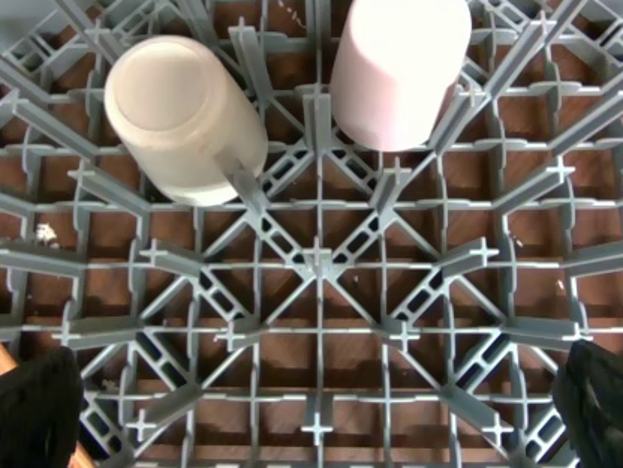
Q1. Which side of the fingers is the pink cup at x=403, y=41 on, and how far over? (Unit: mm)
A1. right: 42 mm

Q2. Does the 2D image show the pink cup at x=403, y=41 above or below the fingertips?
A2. above

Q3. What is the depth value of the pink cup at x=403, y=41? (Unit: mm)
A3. about 226 mm

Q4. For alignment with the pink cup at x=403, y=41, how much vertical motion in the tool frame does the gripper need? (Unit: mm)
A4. up: 48 mm

